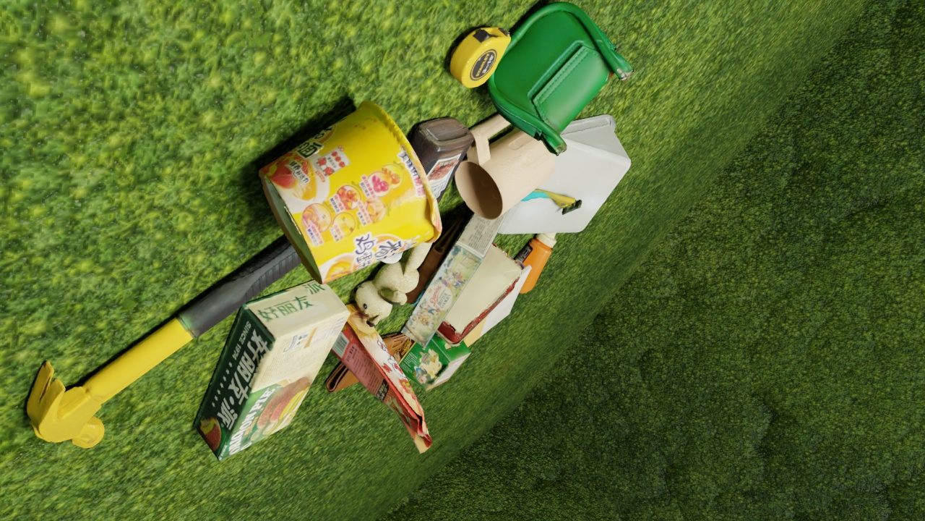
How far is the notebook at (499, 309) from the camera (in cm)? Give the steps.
Endpoints: (531, 267), (466, 345)
Actual span ~ 19.0 cm
Apparent span = sqrt((531 - 466)**2 + (345 - 267)**2) = 102 px
Focal length ~ 660 px
Distance from the camera = focal length * actual span / apparent span = 660 * 19.0 / 102 = 122.9 cm
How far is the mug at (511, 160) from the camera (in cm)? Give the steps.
Endpoints: (539, 140), (470, 209)
Actual span ~ 12.3 cm
Apparent span = sqrt((539 - 470)**2 + (209 - 140)**2) = 98 px
Distance from the camera = focal length * actual span / apparent span = 660 * 12.3 / 98 = 82.8 cm
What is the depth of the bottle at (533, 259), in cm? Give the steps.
Endpoints: (551, 233), (520, 293)
Actual span ~ 13.5 cm
Apparent span = sqrt((551 - 520)**2 + (293 - 233)**2) = 68 px
Distance from the camera = focal length * actual span / apparent span = 660 * 13.5 / 68 = 131.0 cm
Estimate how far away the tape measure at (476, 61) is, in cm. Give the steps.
Endpoints: (497, 27), (464, 86)
Actual span ~ 6.6 cm
Apparent span = sqrt((497 - 464)**2 + (86 - 27)**2) = 68 px
Distance from the camera = focal length * actual span / apparent span = 660 * 6.6 / 68 = 64.1 cm
